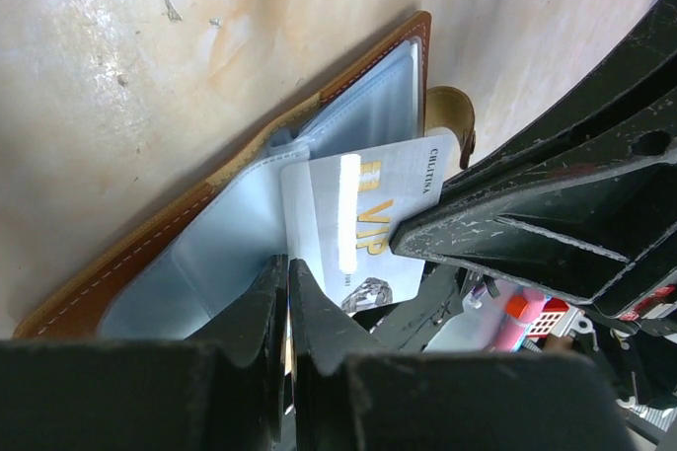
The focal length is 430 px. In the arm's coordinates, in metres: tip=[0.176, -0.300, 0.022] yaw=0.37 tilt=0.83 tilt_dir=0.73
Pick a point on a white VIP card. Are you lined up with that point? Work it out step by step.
White VIP card: at (366, 277)
Spot straight below the gripper: (266, 257)
Offset right in the image: about 0.033 m
Offset up in the image: about -0.017 m
Image right, in the arm's axes = (cos(yaw), sin(yaw)) = (cos(0.37), sin(0.37)) = (0.932, 0.362)
Image up, in the arm's axes = (-sin(yaw), cos(yaw)) = (-0.362, 0.932)
Move = offset right * image right + offset up * image up = 0.033 * (0.932, 0.362) + (-0.017) * (-0.362, 0.932) = (0.037, -0.004) m
Target = tip + move = (0.176, -0.300) + (0.037, -0.004) = (0.213, -0.304) m
Distance to move = sqrt(0.037^2 + (-0.004)^2) = 0.037 m
Lined up (within 0.02 m)? 0.037 >= 0.02, so no
